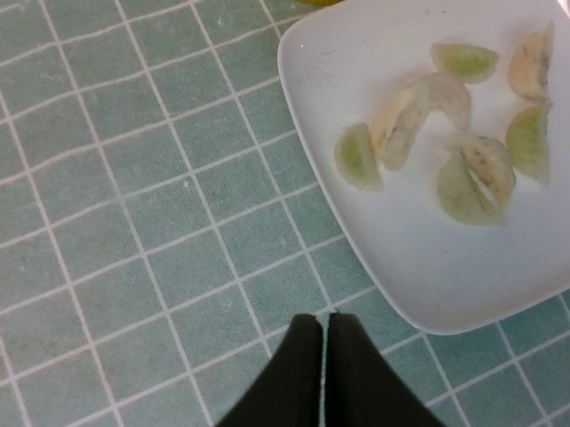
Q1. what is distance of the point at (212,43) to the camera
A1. 38.6 cm, roughly.

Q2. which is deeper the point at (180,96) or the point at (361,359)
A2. The more distant is the point at (180,96).

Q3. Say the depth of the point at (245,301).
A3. The depth is 34.2 cm.

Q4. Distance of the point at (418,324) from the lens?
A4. That's 31.7 cm.

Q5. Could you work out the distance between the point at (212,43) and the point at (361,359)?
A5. 33.5 cm or so.

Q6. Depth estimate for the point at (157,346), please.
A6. Maybe 33.3 cm.

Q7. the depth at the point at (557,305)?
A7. About 34.8 cm.

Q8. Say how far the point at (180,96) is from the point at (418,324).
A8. About 21.9 cm, straight-line.

